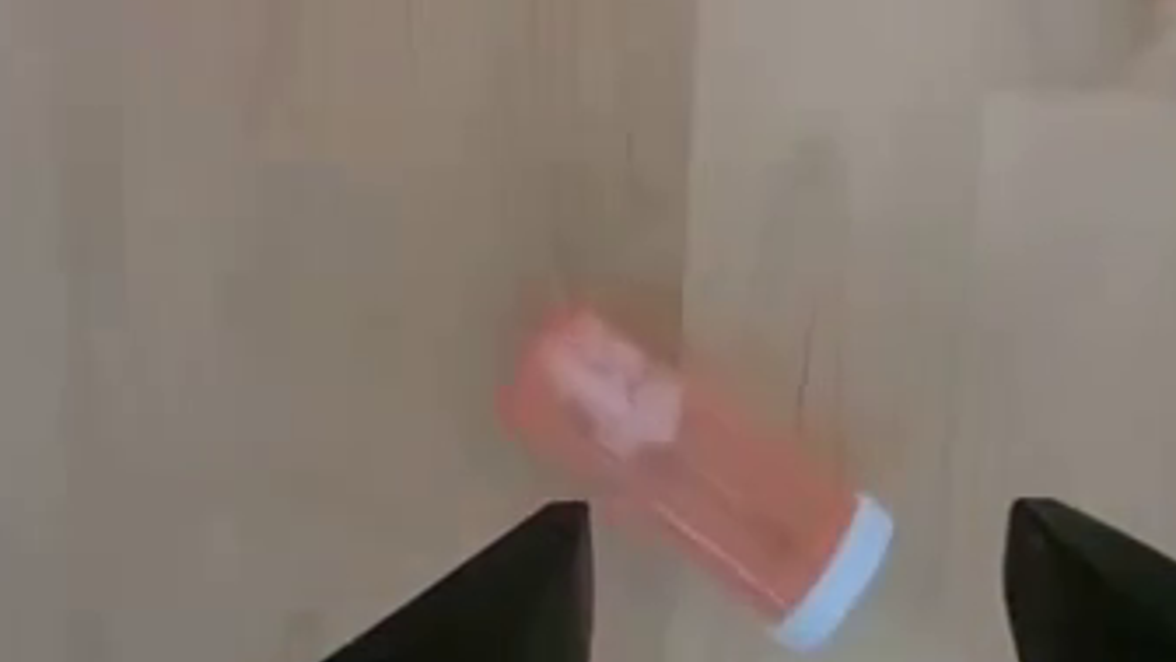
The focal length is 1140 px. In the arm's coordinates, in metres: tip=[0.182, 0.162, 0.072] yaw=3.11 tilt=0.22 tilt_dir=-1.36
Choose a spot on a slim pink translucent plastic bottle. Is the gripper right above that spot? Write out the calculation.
Slim pink translucent plastic bottle: pixel (638, 429)
Spot straight below the gripper: (779, 393)
Offset right in the picture: about -0.023 m
Offset up in the picture: about -0.005 m
Picture right, in the arm's axes = (cos(yaw), sin(yaw)) = (cos(3.11), sin(3.11)) = (-1.000, 0.032)
Picture up, in the arm's axes = (-sin(yaw), cos(yaw)) = (-0.032, -1.000)
Move = offset right * picture right + offset up * picture up = -0.023 * (-1.000, 0.032) + (-0.005) * (-0.032, -1.000) = (0.023, 0.004) m
Goal = tip + move = (0.182, 0.162) + (0.023, 0.004) = (0.205, 0.166) m
Length of the move = sqrt(0.023^2 + 0.004^2) = 0.023 m
Lined up (within 0.02 m)? 0.023 >= 0.02, so no
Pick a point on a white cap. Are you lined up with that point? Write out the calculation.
White cap: pixel (827, 604)
Spot straight below the gripper: (779, 393)
Offset right in the picture: about 0.008 m
Offset up in the picture: about -0.029 m
Picture right, in the arm's axes = (cos(yaw), sin(yaw)) = (cos(3.11), sin(3.11)) = (-1.000, 0.032)
Picture up, in the arm's axes = (-sin(yaw), cos(yaw)) = (-0.032, -1.000)
Move = offset right * picture right + offset up * picture up = 0.008 * (-1.000, 0.032) + (-0.029) * (-0.032, -1.000) = (-0.007, 0.029) m
Goal = tip + move = (0.182, 0.162) + (-0.007, 0.029) = (0.175, 0.191) m
Length of the move = sqrt((-0.007)^2 + 0.029^2) = 0.030 m
Lined up (within 0.02 m)? 0.030 >= 0.02, so no
